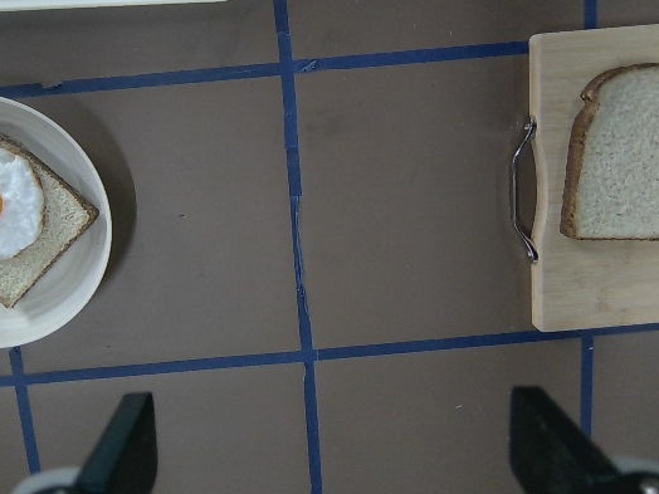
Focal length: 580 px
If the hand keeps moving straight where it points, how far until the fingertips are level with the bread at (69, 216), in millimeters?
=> 294
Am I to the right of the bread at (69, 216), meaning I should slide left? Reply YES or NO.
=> YES
